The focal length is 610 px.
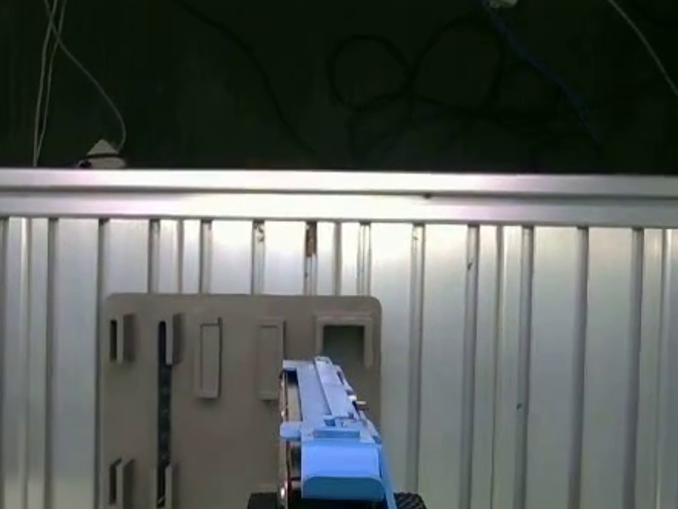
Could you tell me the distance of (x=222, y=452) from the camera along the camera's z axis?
1.456ft

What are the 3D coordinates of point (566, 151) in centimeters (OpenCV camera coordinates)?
(47.3, -21.4, 132.3)

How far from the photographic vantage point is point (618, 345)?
462mm

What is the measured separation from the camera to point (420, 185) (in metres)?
0.462

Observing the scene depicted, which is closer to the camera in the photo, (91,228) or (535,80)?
(91,228)

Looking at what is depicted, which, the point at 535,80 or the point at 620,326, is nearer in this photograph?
the point at 620,326

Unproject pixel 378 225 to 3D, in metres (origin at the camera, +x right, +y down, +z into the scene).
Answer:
(0.029, -0.021, 0.462)

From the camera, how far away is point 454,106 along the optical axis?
1.320 metres

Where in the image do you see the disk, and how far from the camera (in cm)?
[335,494], 12.7 cm

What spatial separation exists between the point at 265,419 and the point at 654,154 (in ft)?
3.867

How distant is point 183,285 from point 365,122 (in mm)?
929

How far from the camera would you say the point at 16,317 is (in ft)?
1.488

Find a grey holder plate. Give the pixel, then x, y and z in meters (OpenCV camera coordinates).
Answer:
[219, 431], at (-0.090, 0.132, 0.444)

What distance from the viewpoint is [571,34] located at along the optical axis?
1.327 metres

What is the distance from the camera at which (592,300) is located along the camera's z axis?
463 millimetres

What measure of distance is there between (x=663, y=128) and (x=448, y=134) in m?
0.445

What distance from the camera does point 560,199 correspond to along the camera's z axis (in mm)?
465

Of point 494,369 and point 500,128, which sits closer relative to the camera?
point 494,369

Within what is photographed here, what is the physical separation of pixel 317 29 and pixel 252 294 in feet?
3.306
